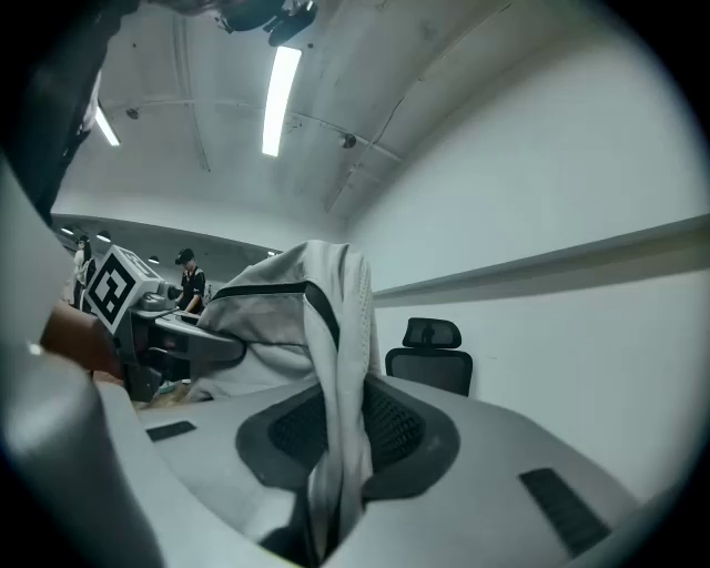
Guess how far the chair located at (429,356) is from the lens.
around 0.82 m
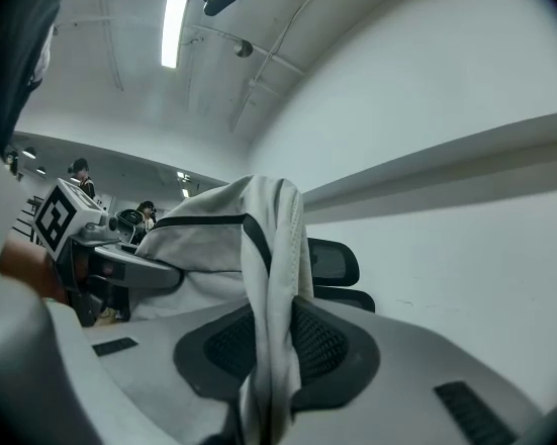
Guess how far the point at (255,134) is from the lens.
around 2.27 m
